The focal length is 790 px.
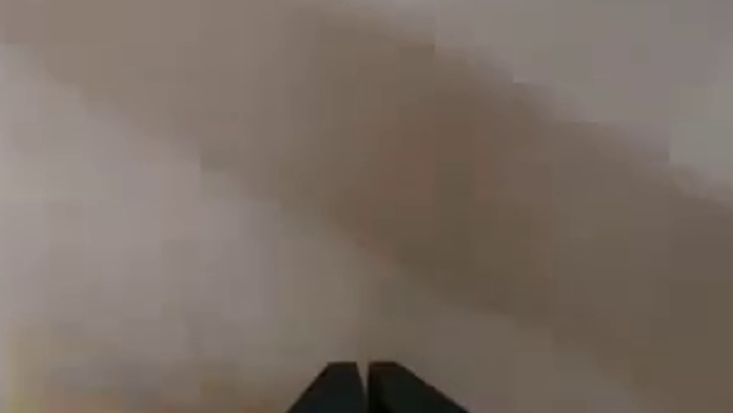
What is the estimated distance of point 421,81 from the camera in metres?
0.108

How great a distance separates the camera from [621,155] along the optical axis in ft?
0.356

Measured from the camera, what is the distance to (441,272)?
0.362 feet

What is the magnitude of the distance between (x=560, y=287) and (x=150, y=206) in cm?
5.8

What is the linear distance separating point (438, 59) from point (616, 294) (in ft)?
0.130

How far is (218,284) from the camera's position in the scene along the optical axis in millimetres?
111

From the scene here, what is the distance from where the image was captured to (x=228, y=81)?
108 mm

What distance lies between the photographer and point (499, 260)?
0.110 m

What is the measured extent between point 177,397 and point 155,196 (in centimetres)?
3.0

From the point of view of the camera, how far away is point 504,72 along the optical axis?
0.107 m

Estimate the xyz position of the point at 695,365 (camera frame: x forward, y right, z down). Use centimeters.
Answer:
(11.1, 4.4, 2.2)

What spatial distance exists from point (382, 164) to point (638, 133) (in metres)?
0.034

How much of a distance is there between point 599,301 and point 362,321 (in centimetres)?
3.2

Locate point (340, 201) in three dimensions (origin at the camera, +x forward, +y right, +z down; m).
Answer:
(0.110, -0.004, -0.001)

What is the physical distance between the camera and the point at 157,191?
0.110 m

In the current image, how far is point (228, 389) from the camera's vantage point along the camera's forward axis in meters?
0.112

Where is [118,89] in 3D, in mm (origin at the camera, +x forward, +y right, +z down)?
(108, -35, -16)

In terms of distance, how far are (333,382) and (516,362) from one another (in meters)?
0.030
